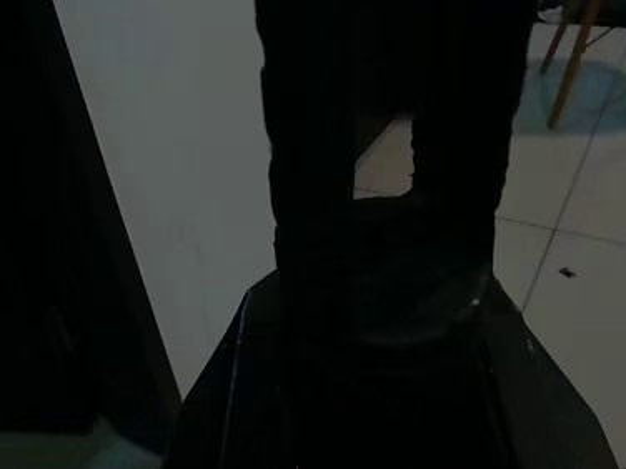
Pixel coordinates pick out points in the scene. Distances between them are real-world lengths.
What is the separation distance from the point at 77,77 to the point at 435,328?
691 millimetres

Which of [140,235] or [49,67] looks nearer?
[49,67]

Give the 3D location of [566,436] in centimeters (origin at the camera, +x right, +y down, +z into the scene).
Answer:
(2.5, 2.0, 6.9)

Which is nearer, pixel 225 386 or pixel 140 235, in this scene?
pixel 225 386

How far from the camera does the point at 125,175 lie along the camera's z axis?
0.785 m

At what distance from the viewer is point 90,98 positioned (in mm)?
714

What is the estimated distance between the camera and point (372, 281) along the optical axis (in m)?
0.071

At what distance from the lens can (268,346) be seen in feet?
0.254

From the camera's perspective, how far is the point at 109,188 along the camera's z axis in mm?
763

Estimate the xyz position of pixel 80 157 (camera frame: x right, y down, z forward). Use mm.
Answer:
(-250, -83, 720)

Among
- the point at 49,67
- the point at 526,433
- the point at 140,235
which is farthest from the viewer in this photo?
the point at 140,235

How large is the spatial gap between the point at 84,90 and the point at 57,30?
0.252 feet

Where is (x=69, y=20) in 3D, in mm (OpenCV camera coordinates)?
(-247, -215, 663)

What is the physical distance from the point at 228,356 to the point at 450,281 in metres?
0.026

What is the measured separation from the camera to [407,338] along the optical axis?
6.9 centimetres

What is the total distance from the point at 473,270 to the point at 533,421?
0.052 feet

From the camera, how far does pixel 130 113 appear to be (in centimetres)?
76.8

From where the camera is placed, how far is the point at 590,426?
0.071m

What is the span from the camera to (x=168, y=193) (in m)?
0.856

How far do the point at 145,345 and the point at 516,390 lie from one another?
2.785 feet

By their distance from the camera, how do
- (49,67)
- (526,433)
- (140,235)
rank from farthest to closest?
(140,235) > (49,67) > (526,433)

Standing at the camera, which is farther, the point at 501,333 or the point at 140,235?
the point at 140,235

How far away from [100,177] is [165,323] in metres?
0.247
